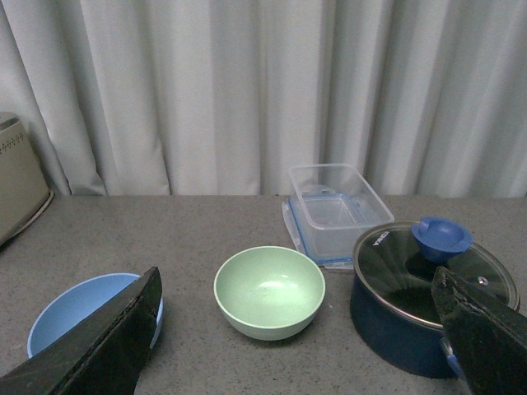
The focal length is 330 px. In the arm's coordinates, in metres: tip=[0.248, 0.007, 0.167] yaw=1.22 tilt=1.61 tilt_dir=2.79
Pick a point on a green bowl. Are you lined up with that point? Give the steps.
Green bowl: pixel (269, 290)
Where the gripper would land if lowered straight down: below the picture
Gap right in the picture ~ -0.007 m
Gap up in the picture ~ 0.260 m
Picture right, in the arm's axes = (cos(yaw), sin(yaw)) = (cos(1.22), sin(1.22)) = (0.344, 0.939)
Picture up, in the arm's axes = (-sin(yaw), cos(yaw)) = (-0.939, 0.344)
Move = gap right * picture right + gap up * picture up = -0.007 * (0.344, 0.939) + 0.260 * (-0.939, 0.344) = (-0.247, 0.083) m
Target = tip + move = (0.248, 0.007) + (-0.247, 0.083) = (0.001, 0.090) m
Length of the move = sqrt((-0.247)**2 + 0.083**2) = 0.261 m
Lined up (within 0.02 m)? 0.261 >= 0.02, so no
